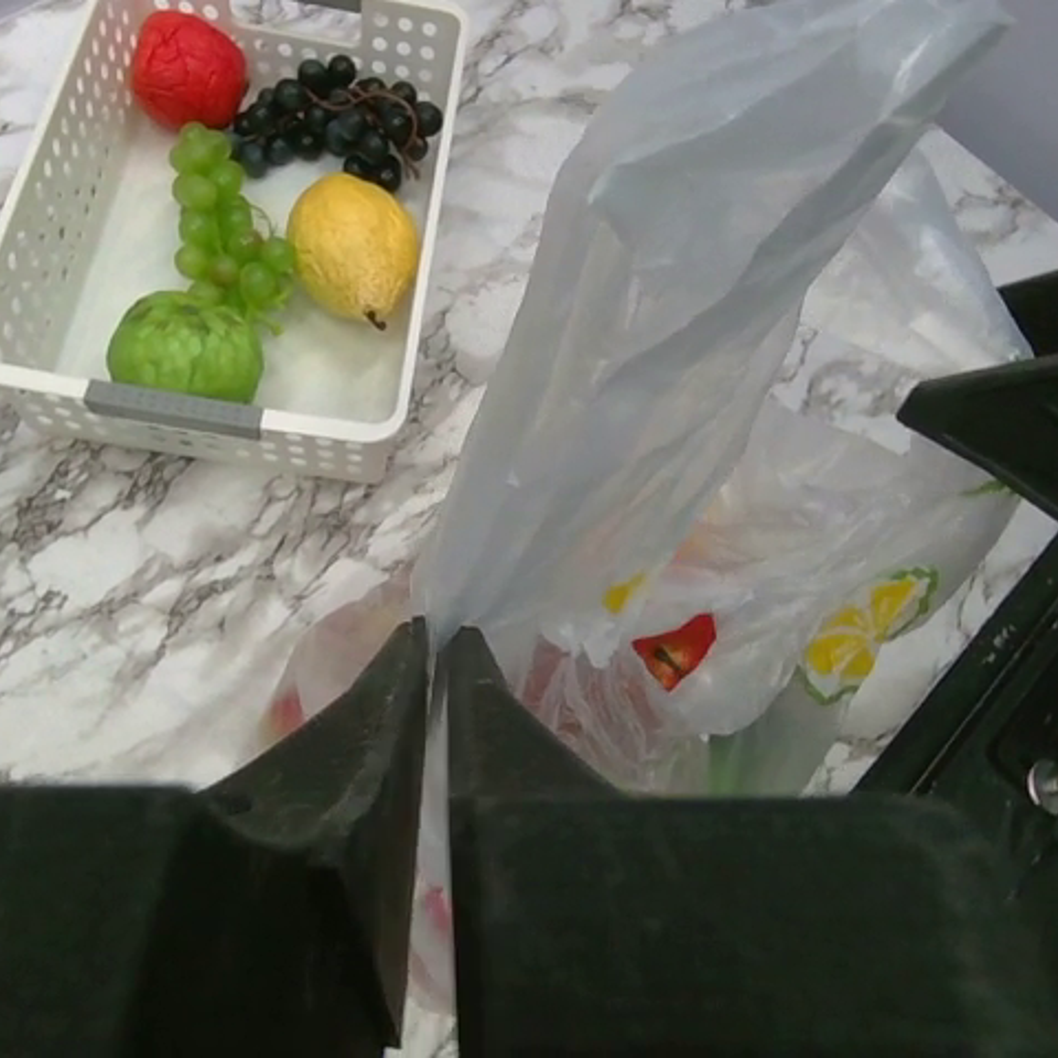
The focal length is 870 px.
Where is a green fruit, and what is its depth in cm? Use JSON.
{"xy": [186, 344], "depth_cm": 41.2}
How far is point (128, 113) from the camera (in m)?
0.523
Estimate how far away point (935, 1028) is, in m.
0.028
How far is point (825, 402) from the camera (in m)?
0.539
